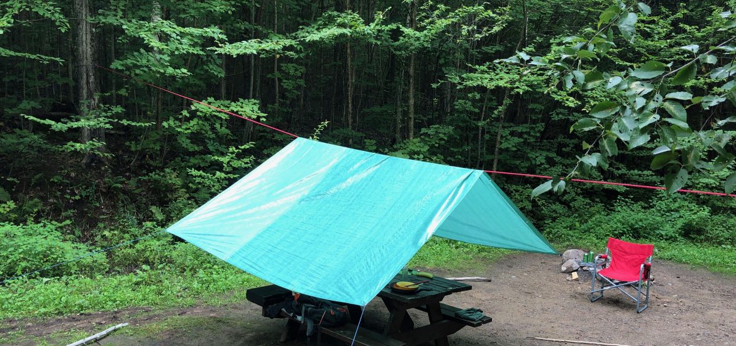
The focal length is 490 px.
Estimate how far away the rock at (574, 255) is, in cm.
686.7
